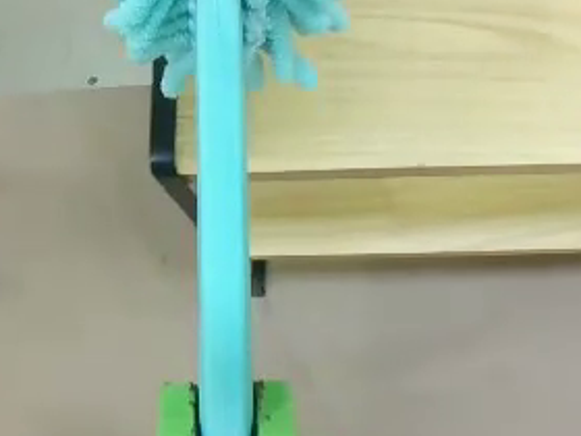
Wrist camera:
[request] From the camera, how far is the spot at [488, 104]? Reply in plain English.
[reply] That's 0.310 m.
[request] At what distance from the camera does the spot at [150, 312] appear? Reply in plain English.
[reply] It's about 0.646 m away.
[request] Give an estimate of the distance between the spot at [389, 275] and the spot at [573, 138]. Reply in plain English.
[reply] ~0.350 m
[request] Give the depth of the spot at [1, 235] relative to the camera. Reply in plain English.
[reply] It's 0.670 m away.
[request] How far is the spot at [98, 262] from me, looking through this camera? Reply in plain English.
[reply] Somewhere near 0.658 m.
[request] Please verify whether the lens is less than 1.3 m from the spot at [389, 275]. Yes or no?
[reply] Yes.
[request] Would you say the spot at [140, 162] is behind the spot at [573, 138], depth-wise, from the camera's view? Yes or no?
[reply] Yes.
